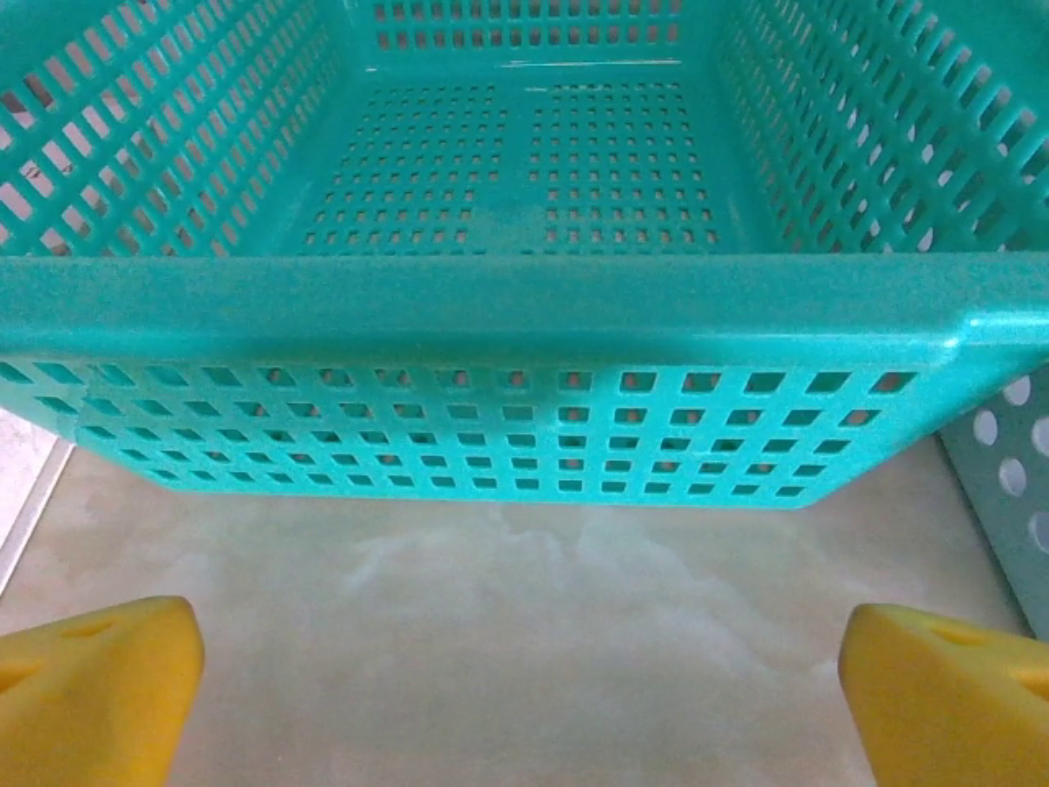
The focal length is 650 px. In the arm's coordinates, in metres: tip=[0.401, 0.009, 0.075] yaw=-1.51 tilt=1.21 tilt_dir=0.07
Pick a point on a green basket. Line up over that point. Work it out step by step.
Green basket: pixel (223, 320)
Going straight down, the gripper lands at: (523, 755)
Error right in the picture ≈ -0.037 m
Error up in the picture ≈ 0.023 m
Picture right, in the arm's axes = (cos(yaw), sin(yaw)) = (cos(-1.51), sin(-1.51)) = (0.061, -0.998)
Picture up, in the arm's axes = (-sin(yaw), cos(yaw)) = (0.998, 0.061)
Move = error right · picture right + error up · picture up = -0.037 · (0.061, -0.998) + 0.023 · (0.998, 0.061) = (0.021, 0.038) m
New position = tip + move = (0.401, 0.009) + (0.021, 0.038) = (0.422, 0.047) m
Length of the move = √(0.021² + 0.038²) = 0.043 m
Already lined up (within 0.02 m)? 0.043 ≥ 0.02, so no
